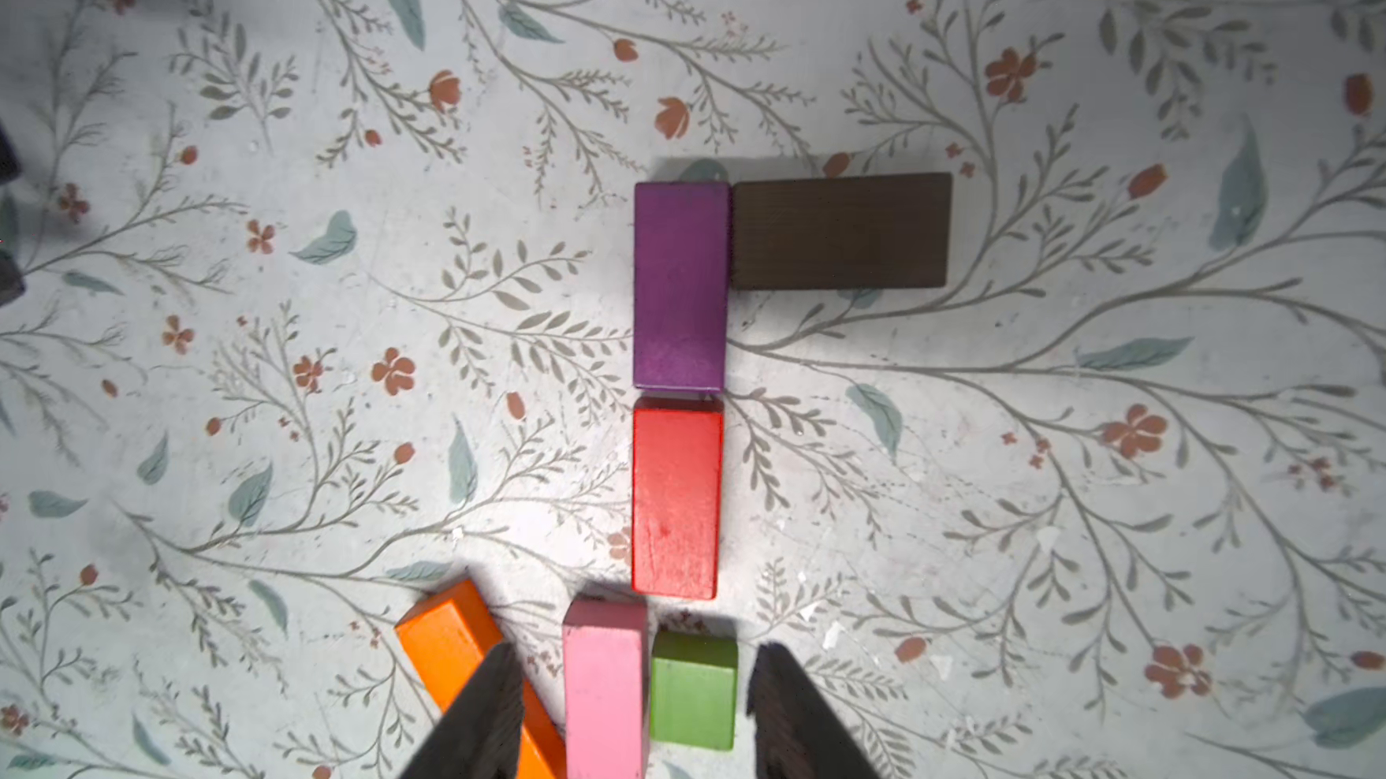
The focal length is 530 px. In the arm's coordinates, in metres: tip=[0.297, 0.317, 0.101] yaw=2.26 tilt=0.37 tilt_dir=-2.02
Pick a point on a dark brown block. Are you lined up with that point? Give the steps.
Dark brown block: at (817, 232)
Spot straight below the gripper: (687, 506)
Gap right in the picture ≈ 0.036 m
Gap up in the picture ≈ 0.079 m
Picture right, in the arm's axes = (cos(yaw), sin(yaw)) = (cos(2.26), sin(2.26)) = (-0.636, 0.772)
Picture up, in the arm's axes = (-sin(yaw), cos(yaw)) = (-0.772, -0.636)
Move = gap right · picture right + gap up · picture up = 0.036 · (-0.636, 0.772) + 0.079 · (-0.772, -0.636) = (-0.084, -0.022) m
New position = tip + move = (0.297, 0.317) + (-0.084, -0.022) = (0.213, 0.295) m
Distance to move = √((-0.084)² + (-0.022)²) = 0.087 m
Lined up (within 0.02 m)? 0.087 ≥ 0.02, so no
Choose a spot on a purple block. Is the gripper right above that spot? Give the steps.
Purple block: at (679, 210)
Spot straight below the gripper: (687, 506)
Gap right in the picture ≈ -0.004 m
Gap up in the picture ≈ 0.086 m
Picture right, in the arm's axes = (cos(yaw), sin(yaw)) = (cos(2.26), sin(2.26)) = (-0.636, 0.772)
Picture up, in the arm's axes = (-sin(yaw), cos(yaw)) = (-0.772, -0.636)
Move = gap right · picture right + gap up · picture up = -0.004 · (-0.636, 0.772) + 0.086 · (-0.772, -0.636) = (-0.064, -0.058) m
New position = tip + move = (0.297, 0.317) + (-0.064, -0.058) = (0.233, 0.259) m
Distance to move = √((-0.064)² + (-0.058)²) = 0.086 m
Lined up (within 0.02 m)? 0.086 ≥ 0.02, so no
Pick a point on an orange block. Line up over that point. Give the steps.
Orange block: at (448, 630)
Spot straight below the gripper: (687, 506)
Gap right in the picture ≈ -0.086 m
Gap up in the picture ≈ -0.051 m
Picture right, in the arm's axes = (cos(yaw), sin(yaw)) = (cos(2.26), sin(2.26)) = (-0.636, 0.772)
Picture up, in the arm's axes = (-sin(yaw), cos(yaw)) = (-0.772, -0.636)
Move = gap right · picture right + gap up · picture up = -0.086 · (-0.636, 0.772) + (-0.051) · (-0.772, -0.636) = (0.094, -0.034) m
New position = tip + move = (0.297, 0.317) + (0.094, -0.034) = (0.391, 0.283) m
Distance to move = √(0.094² + (-0.034)²) = 0.100 m
Lined up before the move (within 0.02 m)? 0.100 ≥ 0.02, so no
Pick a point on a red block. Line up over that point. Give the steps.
Red block: at (679, 430)
Spot straight below the gripper: (687, 506)
Gap right in the picture ≈ -0.003 m
Gap up in the picture ≈ 0.023 m
Picture right, in the arm's axes = (cos(yaw), sin(yaw)) = (cos(2.26), sin(2.26)) = (-0.636, 0.772)
Picture up, in the arm's axes = (-sin(yaw), cos(yaw)) = (-0.772, -0.636)
Move = gap right · picture right + gap up · picture up = -0.003 · (-0.636, 0.772) + 0.023 · (-0.772, -0.636) = (-0.016, -0.017) m
New position = tip + move = (0.297, 0.317) + (-0.016, -0.017) = (0.281, 0.300) m
Distance to move = √((-0.016)² + (-0.017)²) = 0.023 m
Lined up before the move (within 0.02 m)? 0.023 ≥ 0.02, so no
